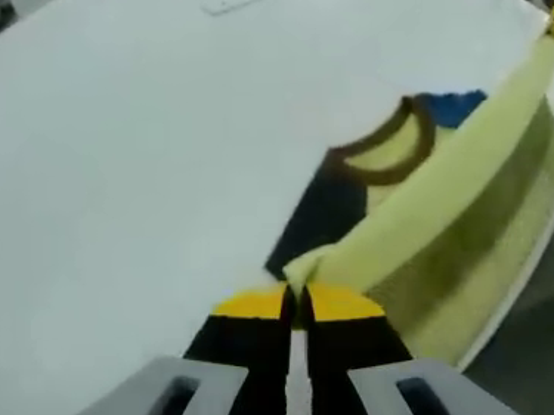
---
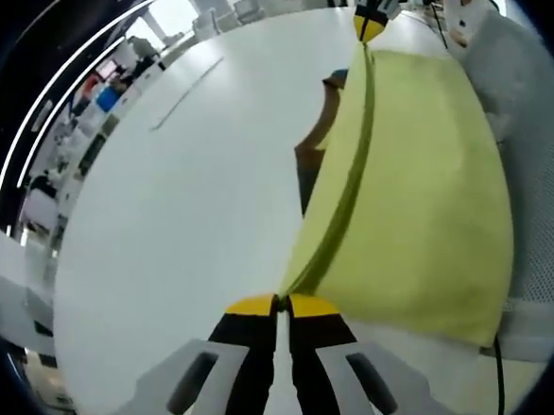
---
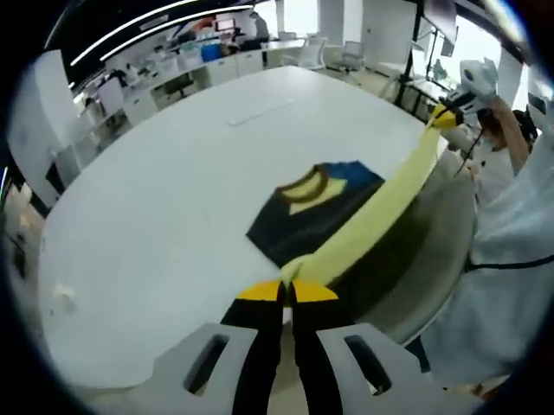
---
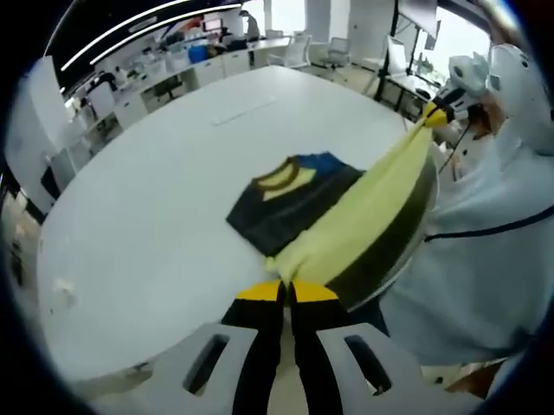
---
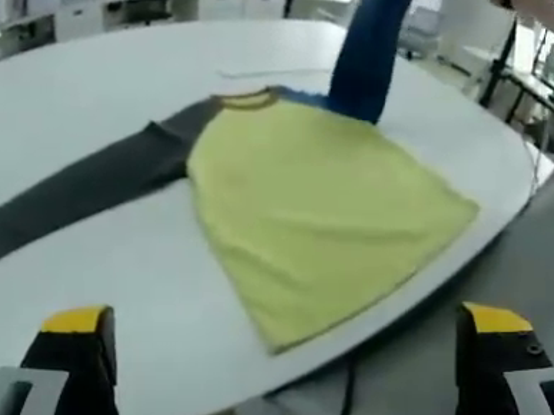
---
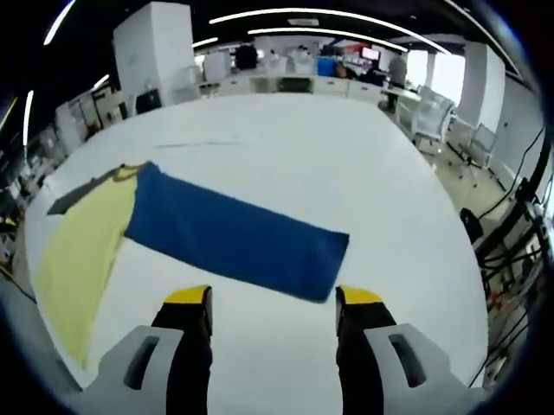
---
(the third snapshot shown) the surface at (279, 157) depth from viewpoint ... 48.3 cm
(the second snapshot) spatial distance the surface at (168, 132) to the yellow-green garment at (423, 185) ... 40.1 cm
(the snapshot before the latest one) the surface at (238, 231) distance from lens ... 32.8 cm
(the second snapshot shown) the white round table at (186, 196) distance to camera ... 22.2 cm
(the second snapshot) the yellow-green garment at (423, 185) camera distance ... 12.7 cm
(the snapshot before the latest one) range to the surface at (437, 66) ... 396.0 cm
